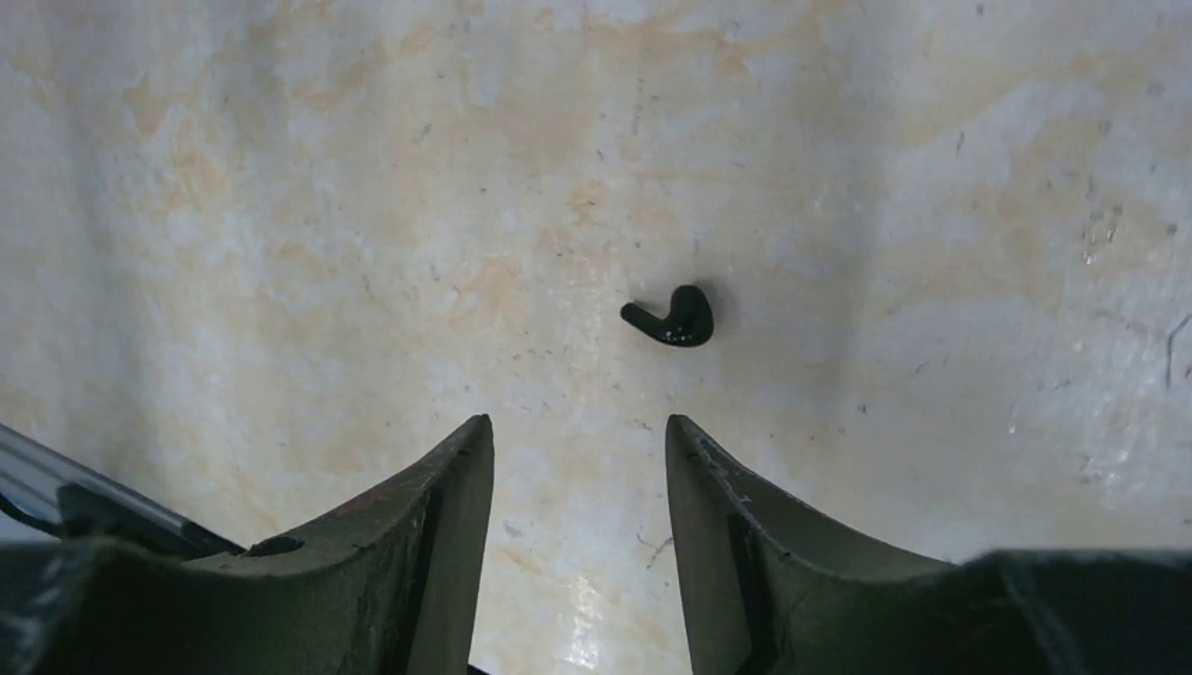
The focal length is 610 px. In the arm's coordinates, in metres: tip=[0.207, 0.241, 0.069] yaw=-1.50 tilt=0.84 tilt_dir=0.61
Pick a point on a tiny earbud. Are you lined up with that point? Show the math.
Tiny earbud: at (685, 329)
Where the gripper would land if lowered vertically: (669, 379)
Gap right in the picture: about 0.007 m
Gap up in the picture: about 0.018 m
Picture right, in the arm's axes = (cos(yaw), sin(yaw)) = (cos(-1.50), sin(-1.50)) = (0.071, -0.997)
Picture up, in the arm's axes = (-sin(yaw), cos(yaw)) = (0.997, 0.071)
Move = gap right * picture right + gap up * picture up = 0.007 * (0.071, -0.997) + 0.018 * (0.997, 0.071) = (0.018, -0.006) m
New position = tip + move = (0.207, 0.241) + (0.018, -0.006) = (0.225, 0.235) m
Distance to move = sqrt(0.018^2 + (-0.006)^2) = 0.019 m
Lined up (within 0.02 m)? 0.019 < 0.02, so yes
